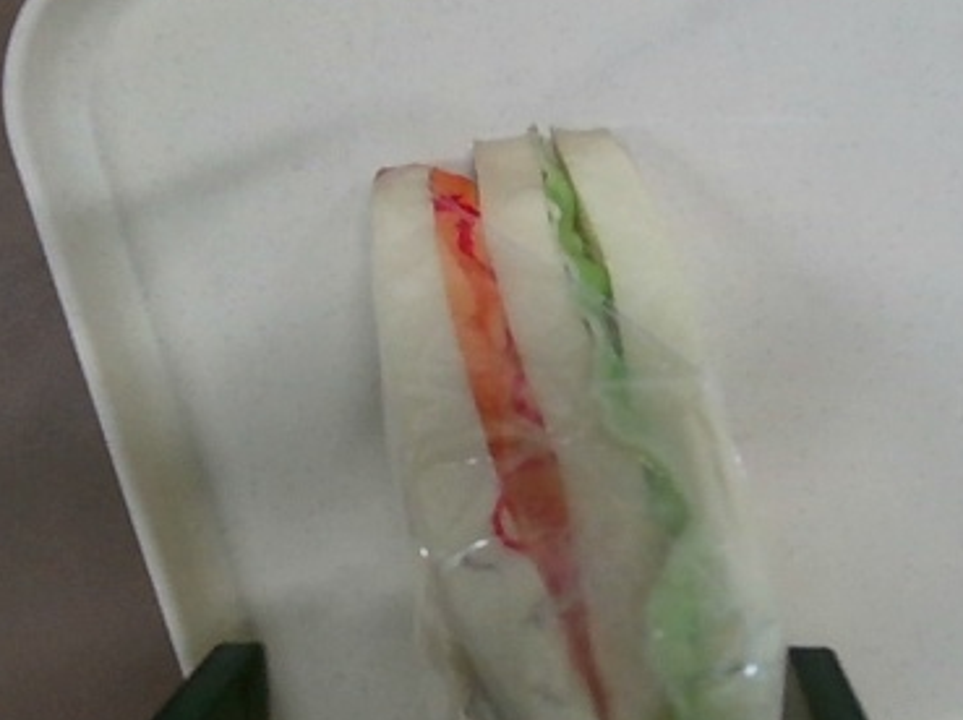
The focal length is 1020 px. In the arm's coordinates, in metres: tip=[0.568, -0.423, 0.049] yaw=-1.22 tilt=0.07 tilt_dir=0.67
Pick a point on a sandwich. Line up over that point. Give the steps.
Sandwich: pixel (565, 549)
Going straight down, the gripper lands at: (532, 674)
Error right in the picture ~ 0.007 m
Error up in the picture ~ 0.028 m
Picture right, in the arm's axes = (cos(yaw), sin(yaw)) = (cos(-1.22), sin(-1.22)) = (0.344, -0.939)
Picture up, in the arm's axes = (-sin(yaw), cos(yaw)) = (0.939, 0.344)
Move = error right * picture right + error up * picture up = 0.007 * (0.344, -0.939) + 0.028 * (0.939, 0.344) = (0.029, 0.003) m
New position = tip + move = (0.568, -0.423) + (0.029, 0.003) = (0.597, -0.420) m
Length of the move = sqrt(0.029**2 + 0.003**2) = 0.029 m
Lined up to begin with (within 0.02 m)? 0.029 >= 0.02, so no
